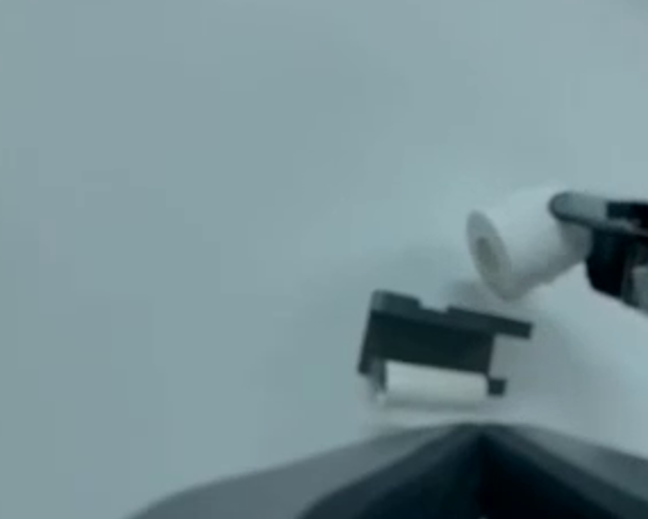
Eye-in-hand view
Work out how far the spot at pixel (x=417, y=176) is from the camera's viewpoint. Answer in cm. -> roughly 43.1 cm
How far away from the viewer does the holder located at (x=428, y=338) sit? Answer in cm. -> roughly 40.3 cm
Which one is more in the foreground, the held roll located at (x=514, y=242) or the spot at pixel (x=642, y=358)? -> the held roll located at (x=514, y=242)
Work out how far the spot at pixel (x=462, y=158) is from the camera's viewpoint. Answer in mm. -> roughly 434 mm
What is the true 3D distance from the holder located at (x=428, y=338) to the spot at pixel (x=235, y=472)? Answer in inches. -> roughly 11.1 in
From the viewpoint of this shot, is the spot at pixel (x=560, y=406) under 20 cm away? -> no
